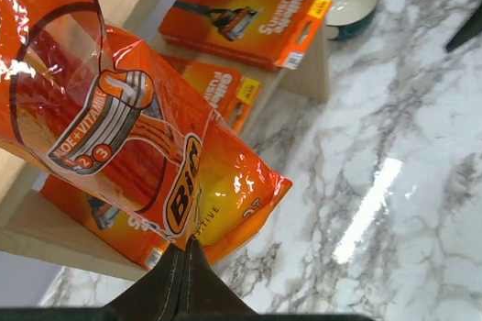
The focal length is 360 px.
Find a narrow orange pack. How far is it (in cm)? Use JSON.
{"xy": [23, 67], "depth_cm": 7.7}
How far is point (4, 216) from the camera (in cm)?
21.3
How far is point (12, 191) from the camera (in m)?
0.21
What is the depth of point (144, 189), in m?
0.10
